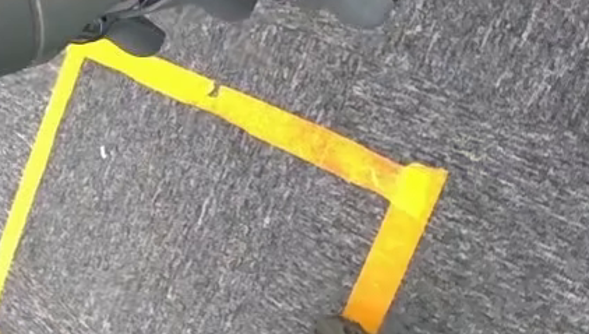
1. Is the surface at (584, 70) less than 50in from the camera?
yes
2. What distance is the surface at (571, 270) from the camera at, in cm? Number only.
52.5
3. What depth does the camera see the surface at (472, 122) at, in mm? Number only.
563
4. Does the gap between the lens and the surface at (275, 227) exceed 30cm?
yes
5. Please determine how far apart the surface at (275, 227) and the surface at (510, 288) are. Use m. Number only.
0.243
